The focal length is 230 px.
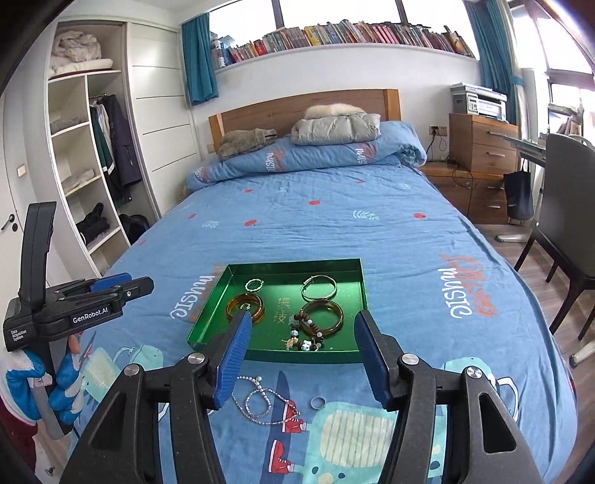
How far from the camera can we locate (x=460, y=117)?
1.19 m

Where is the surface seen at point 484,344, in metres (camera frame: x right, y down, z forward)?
(0.297, 0.148, 0.265)

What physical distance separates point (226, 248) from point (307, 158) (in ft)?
2.86

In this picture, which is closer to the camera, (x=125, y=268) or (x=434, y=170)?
(x=125, y=268)

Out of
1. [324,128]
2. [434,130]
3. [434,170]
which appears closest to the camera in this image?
[324,128]

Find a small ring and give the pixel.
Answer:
(318, 402)

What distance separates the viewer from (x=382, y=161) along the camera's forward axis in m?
1.24

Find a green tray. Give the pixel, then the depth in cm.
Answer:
(279, 292), 45.6 cm

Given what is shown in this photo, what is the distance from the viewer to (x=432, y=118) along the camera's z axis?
4.616 feet

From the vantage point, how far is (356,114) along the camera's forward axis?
1.21 m

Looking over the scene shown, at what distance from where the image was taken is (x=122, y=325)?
0.42 meters

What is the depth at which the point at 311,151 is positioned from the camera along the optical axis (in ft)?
4.15

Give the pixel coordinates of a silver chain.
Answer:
[260, 402]

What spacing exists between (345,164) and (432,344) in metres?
1.17

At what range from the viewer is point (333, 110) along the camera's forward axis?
1257 millimetres

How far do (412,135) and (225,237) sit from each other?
1329 millimetres

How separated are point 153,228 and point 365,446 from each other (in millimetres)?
1183

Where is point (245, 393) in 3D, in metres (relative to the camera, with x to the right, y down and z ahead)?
(-0.084, 0.204, 0.284)

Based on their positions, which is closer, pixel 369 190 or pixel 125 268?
pixel 125 268

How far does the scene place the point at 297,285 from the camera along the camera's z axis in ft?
1.53
